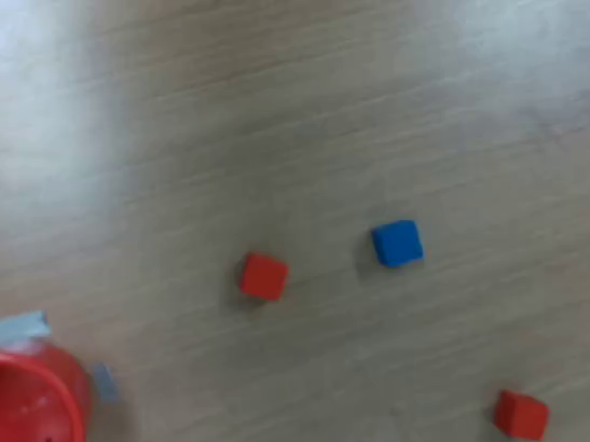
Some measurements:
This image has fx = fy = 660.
Supposing the image were spun a quarter turn twice, would the red cube located at x=522, y=415 lie to the right or left of the blue cube located at x=395, y=239?
A) right
B) left
B
Cropping away the upper part of the picture bit by bit, which of the blue cube located at x=395, y=239 or the red cube located at x=522, y=415 is the last to remain?
A) the blue cube
B) the red cube
B
Which has less clearance from the photo's top edge, the blue cube located at x=395, y=239 or the red cup?
A) the red cup
B) the blue cube
B
If this photo were flipped top-to-bottom, would the red cup appear to the left or right of the red cube located at x=522, y=415?
A) right
B) left
B
